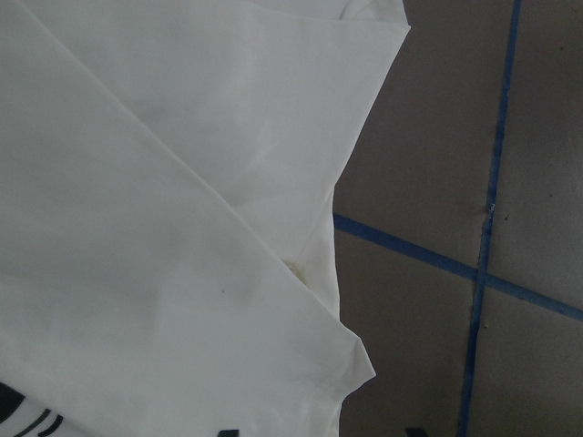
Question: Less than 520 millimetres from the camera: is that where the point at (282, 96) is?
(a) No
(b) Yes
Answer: b

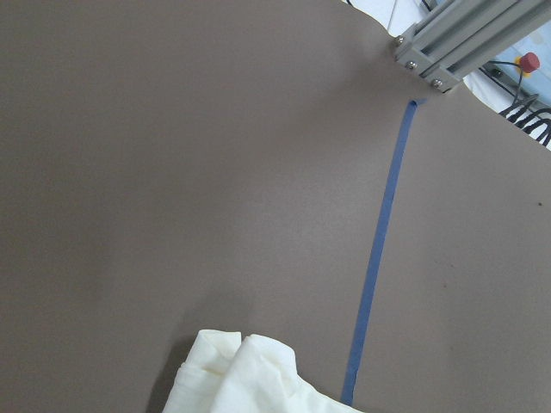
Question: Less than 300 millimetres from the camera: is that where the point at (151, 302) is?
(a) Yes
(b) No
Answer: a

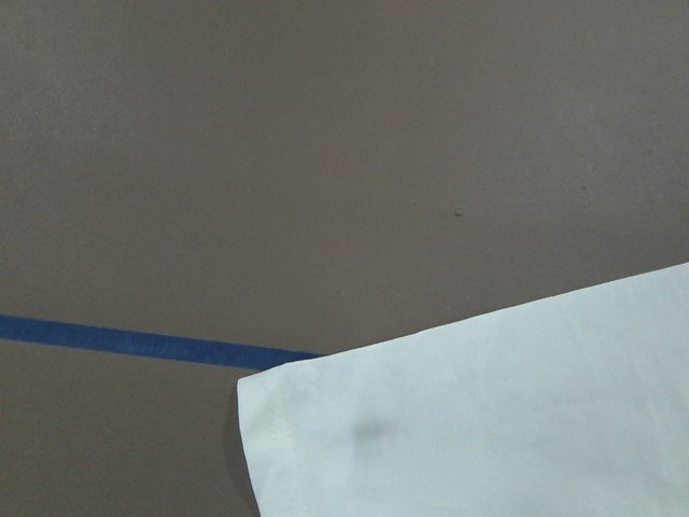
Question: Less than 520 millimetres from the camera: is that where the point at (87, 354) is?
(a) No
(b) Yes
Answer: b

